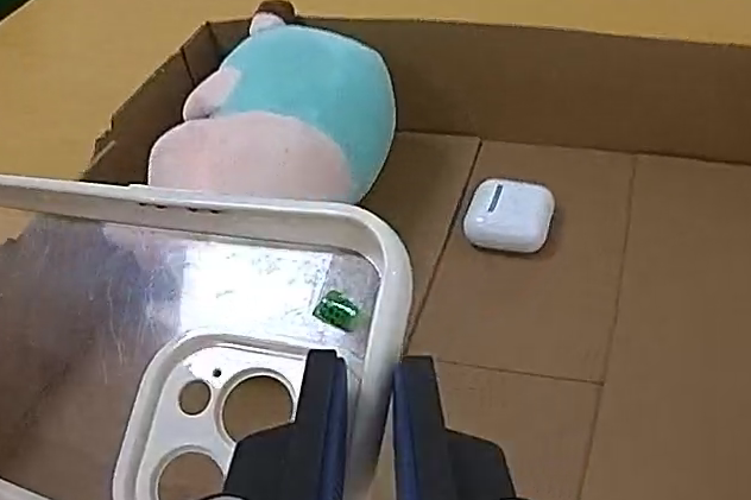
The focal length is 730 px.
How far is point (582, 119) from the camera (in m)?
0.42
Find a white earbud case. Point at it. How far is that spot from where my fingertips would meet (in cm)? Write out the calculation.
Where the fingertips would meet: at (373, 381), depth ≈ 12.9 cm
White earbud case: at (507, 216), depth ≈ 37.0 cm
Ahead = object depth − fingertip depth = 37.0 − 12.9 = 24.1 cm
Right of the fingertips ≈ 7.1 cm
Down from the fingertips ≈ -1.8 cm
Straight-line distance = √(ahead² + right² + down²) = √(24.1² + 7.1² + (-1.8)²) = 25.2 cm
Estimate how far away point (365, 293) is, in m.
0.14
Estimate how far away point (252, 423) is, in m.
0.13
